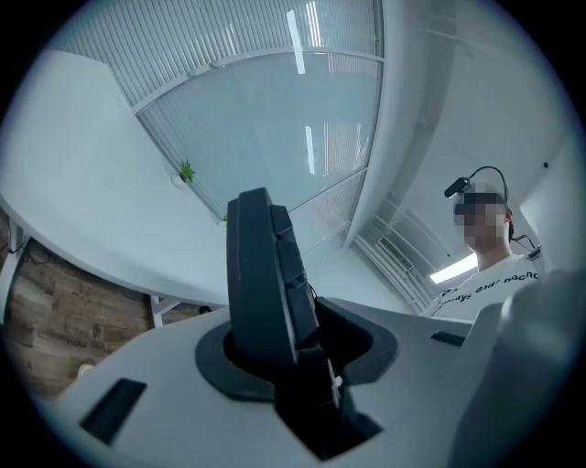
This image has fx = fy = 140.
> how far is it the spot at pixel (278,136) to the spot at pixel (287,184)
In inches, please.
13.8 in
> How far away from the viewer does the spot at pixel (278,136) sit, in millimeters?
697 mm
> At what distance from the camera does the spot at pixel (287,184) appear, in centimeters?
98.6 cm
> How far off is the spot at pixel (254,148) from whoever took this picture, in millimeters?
676 mm
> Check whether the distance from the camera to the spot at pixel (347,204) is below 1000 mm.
no
